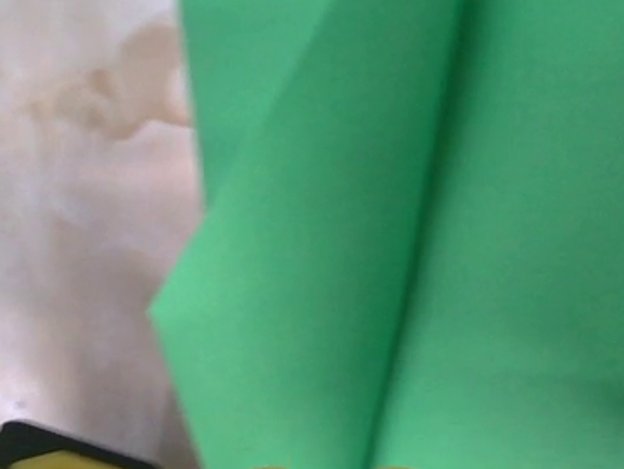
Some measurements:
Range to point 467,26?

Approximately 4.5 inches

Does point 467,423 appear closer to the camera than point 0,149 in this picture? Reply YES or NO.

YES

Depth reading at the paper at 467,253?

Approximately 4.6 inches

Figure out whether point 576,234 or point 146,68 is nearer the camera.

Point 576,234

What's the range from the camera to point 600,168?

Approximately 4.0 inches

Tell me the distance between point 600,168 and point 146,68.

Approximately 4.5 inches

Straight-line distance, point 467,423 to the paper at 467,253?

Approximately 1.2 inches

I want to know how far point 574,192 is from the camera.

Approximately 4.1 inches

